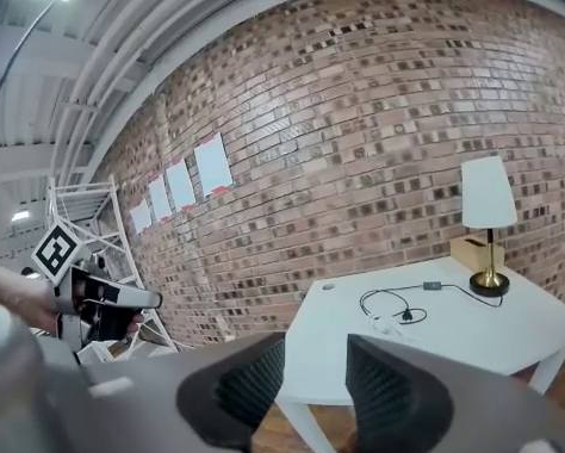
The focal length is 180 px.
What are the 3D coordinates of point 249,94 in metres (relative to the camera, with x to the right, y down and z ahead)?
(-0.191, -0.690, 0.853)

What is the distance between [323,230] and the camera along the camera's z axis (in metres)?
0.81

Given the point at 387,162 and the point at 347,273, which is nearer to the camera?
the point at 387,162

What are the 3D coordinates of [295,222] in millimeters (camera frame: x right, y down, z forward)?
(59, -20, 855)

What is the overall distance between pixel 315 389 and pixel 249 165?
92.4 cm

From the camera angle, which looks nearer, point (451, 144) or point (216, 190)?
point (451, 144)

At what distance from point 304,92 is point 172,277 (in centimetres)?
149.3

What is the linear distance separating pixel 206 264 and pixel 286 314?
1.945 feet

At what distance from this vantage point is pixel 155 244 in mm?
1320

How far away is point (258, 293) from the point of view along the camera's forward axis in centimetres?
100.4

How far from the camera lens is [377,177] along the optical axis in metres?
0.68

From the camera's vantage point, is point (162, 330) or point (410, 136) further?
point (162, 330)

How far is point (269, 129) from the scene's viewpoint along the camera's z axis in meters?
0.84

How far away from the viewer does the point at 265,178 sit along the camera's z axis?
0.88 m

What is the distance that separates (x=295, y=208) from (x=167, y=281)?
4.058 feet

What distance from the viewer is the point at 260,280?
0.98 meters

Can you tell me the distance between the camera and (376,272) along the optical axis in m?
0.72
